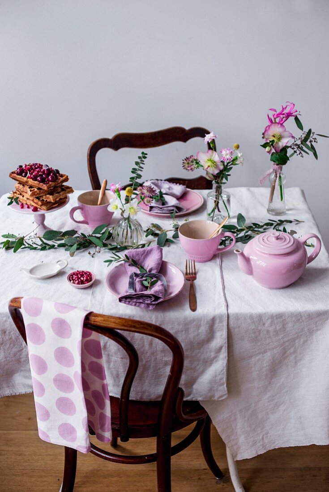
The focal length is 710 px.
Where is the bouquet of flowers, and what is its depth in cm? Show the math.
Position in the image: (215, 173)
Edges: (211, 131), (220, 221)
Size in the image = sqrt((220 - 211)^2 + (221 - 131)^2) = 90 px
Actual size: about 26.2 cm
Distance from the camera = focal length * actual size / size in the image = 710 * 26.2 / 90 = 206.7 cm
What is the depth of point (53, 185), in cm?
203.2
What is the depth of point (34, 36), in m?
2.825
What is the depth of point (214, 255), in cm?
202.9
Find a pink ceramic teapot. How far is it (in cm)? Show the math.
Position in the image: (276, 258)
Edges: (239, 265), (319, 250)
Size in the image = sqrt((319 - 239)^2 + (265 - 250)^2) = 81 px
Actual size: about 21.0 cm
Distance from the camera = focal length * actual size / size in the image = 710 * 21.0 / 81 = 184.1 cm
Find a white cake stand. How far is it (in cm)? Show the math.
Position in the image: (38, 215)
Edges: (11, 209), (66, 205)
Size in the image = sqrt((66 - 11)^2 + (209 - 205)^2) = 55 px
Actual size: about 16.4 cm
Distance from the camera = focal length * actual size / size in the image = 710 * 16.4 / 55 = 211.7 cm
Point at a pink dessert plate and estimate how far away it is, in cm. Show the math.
Position in the image: (166, 270)
Edges: (104, 280), (185, 279)
Size in the image = sqrt((185 - 104)^2 + (280 - 279)^2) = 81 px
Actual size: about 21.4 cm
Distance from the camera = focal length * actual size / size in the image = 710 * 21.4 / 81 = 187.6 cm
